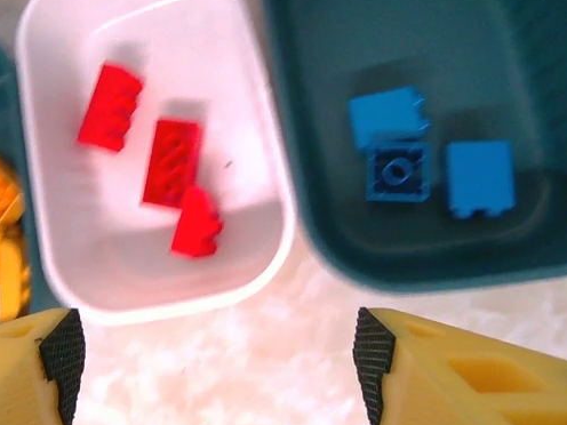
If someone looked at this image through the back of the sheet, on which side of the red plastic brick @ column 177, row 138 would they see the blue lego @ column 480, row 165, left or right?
Left
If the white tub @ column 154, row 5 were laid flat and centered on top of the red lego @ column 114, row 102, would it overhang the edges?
Yes
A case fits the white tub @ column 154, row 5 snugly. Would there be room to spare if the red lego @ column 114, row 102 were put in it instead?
Yes
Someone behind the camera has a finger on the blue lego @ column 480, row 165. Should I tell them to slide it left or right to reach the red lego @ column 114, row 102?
Left
